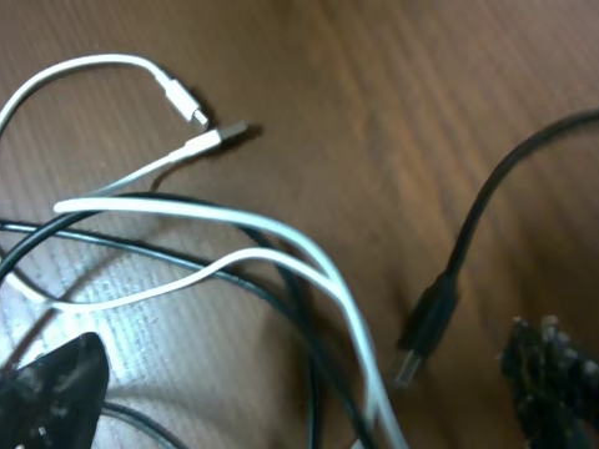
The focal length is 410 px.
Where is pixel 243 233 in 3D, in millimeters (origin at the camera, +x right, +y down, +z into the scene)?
(-23, 4, 171)

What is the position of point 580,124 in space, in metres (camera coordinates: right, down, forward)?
(0.128, -0.046, 0.185)

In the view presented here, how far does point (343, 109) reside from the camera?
0.603 feet

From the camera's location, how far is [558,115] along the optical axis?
0.608ft

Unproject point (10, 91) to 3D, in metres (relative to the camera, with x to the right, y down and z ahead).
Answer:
(-0.133, -0.061, 0.183)

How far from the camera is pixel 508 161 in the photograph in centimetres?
17.9

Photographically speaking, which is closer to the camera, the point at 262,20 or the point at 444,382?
the point at 444,382

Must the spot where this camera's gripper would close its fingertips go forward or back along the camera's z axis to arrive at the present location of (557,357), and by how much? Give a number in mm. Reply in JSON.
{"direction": "back", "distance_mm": 18}

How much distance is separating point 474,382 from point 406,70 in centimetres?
13.9

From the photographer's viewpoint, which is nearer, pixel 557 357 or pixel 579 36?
pixel 557 357

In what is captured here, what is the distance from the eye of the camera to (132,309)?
164 mm

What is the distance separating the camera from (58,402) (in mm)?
78

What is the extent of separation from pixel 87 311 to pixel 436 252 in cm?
14.6

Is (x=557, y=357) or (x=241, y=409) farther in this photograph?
(x=241, y=409)

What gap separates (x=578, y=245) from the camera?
17.3cm

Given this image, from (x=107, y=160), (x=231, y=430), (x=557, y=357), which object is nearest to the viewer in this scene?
(x=557, y=357)

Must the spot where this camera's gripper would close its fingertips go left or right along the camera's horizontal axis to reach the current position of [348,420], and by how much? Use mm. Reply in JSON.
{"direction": "right", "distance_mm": 20}

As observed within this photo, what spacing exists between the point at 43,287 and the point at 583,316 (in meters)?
0.223

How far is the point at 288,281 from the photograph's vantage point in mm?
163

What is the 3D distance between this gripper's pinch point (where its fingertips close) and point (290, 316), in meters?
0.064

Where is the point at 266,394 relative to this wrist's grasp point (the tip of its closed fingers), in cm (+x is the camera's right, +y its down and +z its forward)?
(-1.2, 3.2, 6.3)

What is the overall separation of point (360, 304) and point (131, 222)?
0.102m

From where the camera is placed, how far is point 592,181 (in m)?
0.179

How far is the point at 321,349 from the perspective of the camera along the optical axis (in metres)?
0.156

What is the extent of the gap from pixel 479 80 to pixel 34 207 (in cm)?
20.8

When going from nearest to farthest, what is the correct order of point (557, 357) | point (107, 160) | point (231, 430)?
point (557, 357), point (231, 430), point (107, 160)
